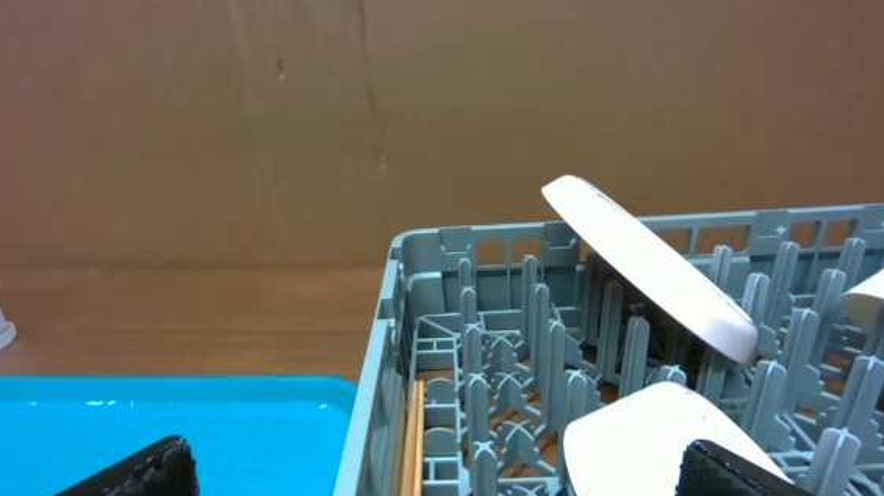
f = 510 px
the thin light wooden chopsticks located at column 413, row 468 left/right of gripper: left
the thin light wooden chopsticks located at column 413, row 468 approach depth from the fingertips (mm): 158
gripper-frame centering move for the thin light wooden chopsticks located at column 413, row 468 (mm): 14 to the left / 158 down
